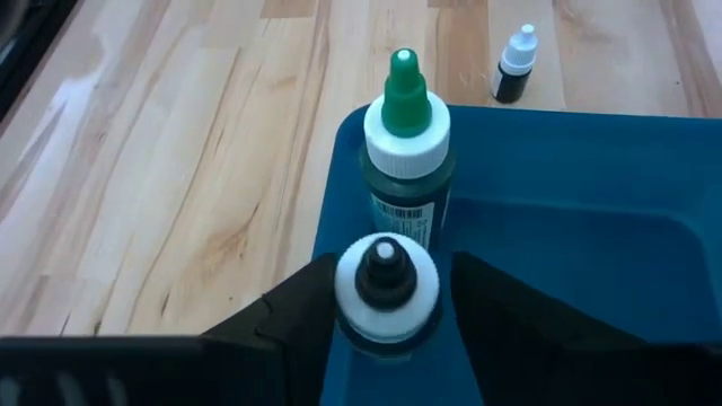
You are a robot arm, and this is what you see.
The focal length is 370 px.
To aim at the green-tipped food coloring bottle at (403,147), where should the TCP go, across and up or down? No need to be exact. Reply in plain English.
0 cm right and 3 cm up, then it's aligned.
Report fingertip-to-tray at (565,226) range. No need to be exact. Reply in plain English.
Distance is 13 cm.
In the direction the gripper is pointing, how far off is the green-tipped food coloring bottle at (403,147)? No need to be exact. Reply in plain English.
Looks like 1 cm.
